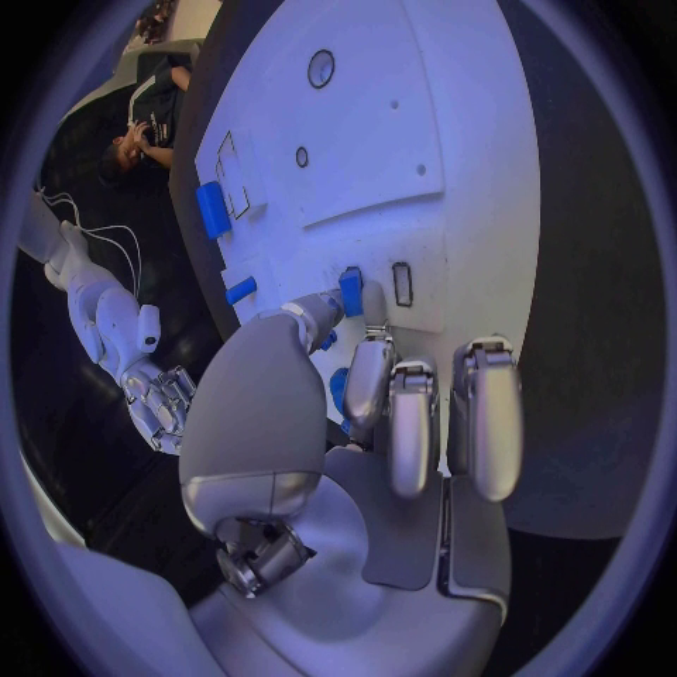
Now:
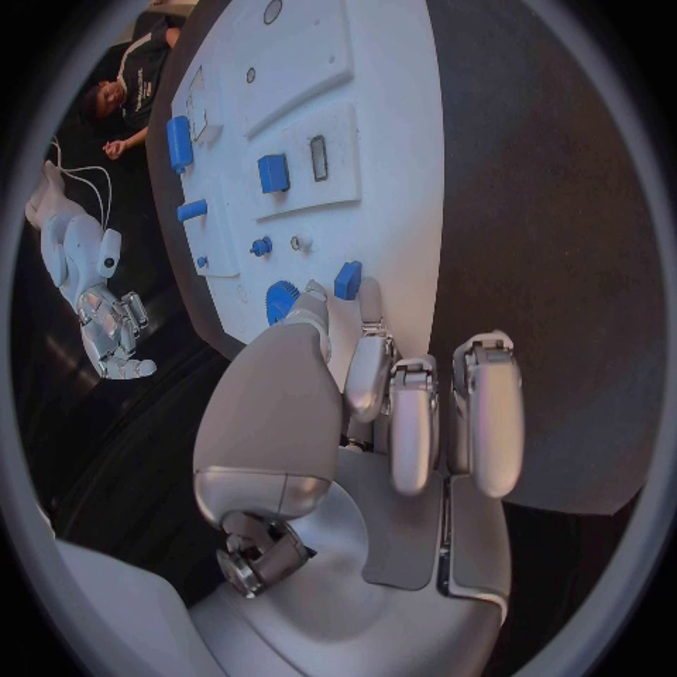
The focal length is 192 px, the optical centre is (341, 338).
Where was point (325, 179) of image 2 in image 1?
[407, 306]
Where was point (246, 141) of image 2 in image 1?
[301, 231]
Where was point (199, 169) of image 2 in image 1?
[240, 240]
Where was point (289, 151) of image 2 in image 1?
[364, 264]
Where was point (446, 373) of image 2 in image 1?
hidden
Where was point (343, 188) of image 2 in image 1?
[427, 318]
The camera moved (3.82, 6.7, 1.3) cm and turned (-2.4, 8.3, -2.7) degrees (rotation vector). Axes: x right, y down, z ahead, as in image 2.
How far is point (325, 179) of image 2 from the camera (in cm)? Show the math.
Match in image 1: (407, 306)
Lens distortion: too large to triangulate
Depth by eye: about 11.5 cm
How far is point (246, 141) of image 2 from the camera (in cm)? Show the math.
Match in image 1: (301, 231)
Lens distortion: too large to triangulate
Depth by eye: about 13.3 cm
